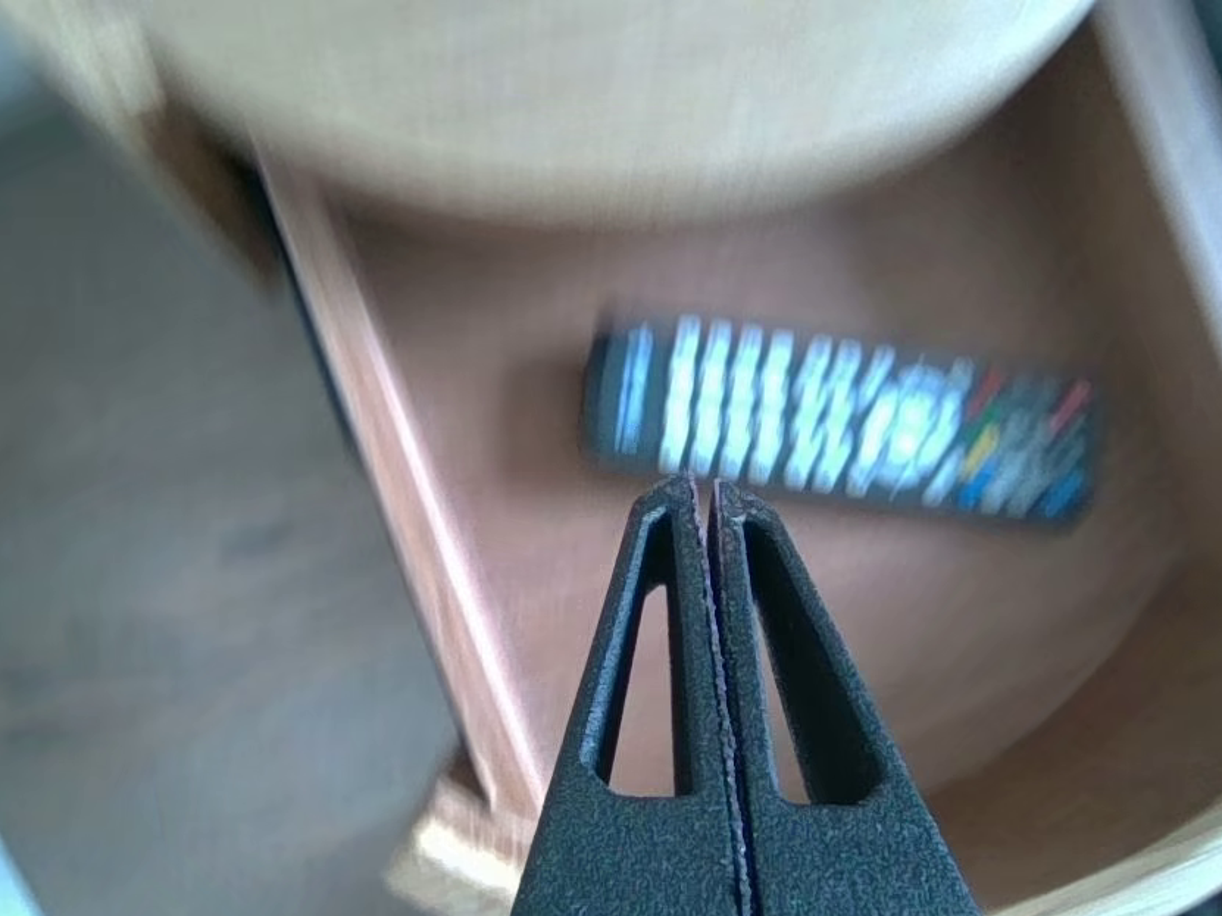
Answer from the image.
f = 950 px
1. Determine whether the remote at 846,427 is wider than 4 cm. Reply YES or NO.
YES
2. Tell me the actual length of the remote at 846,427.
~18.7 cm
